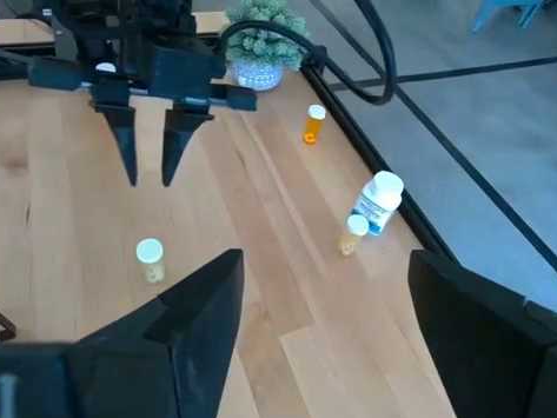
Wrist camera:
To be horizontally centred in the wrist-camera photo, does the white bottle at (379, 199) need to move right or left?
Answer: left
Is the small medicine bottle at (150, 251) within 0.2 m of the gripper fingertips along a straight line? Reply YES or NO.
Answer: NO
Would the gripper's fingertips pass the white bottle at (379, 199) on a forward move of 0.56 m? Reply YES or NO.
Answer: YES
